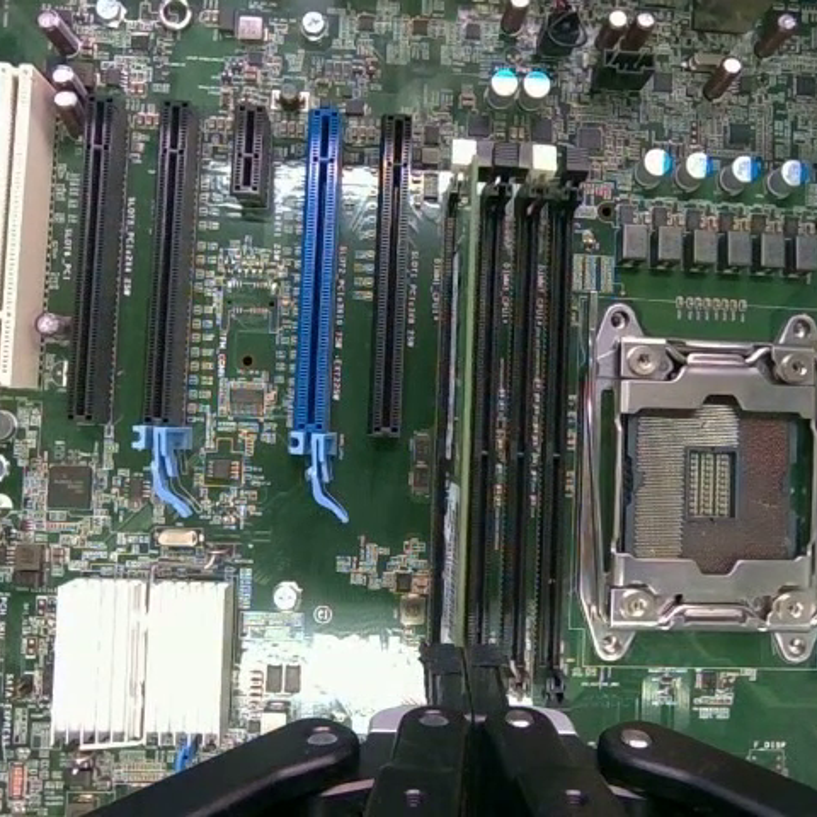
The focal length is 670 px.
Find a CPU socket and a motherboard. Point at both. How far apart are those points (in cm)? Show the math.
CPU socket: at (712, 501), depth ≈ 19.7 cm
Motherboard: at (341, 339), depth ≈ 19.4 cm
Offset in the image plane ≈ 11.9 cm
Depth offset = 19.7 - 19.4 = 0.3 cm
Distance = √(offset in the image plane² + depth offset²) = √(11.9² + 0.3²) = 11.9 cm
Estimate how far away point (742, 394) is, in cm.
19.3
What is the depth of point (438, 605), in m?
0.191
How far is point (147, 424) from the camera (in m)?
0.181
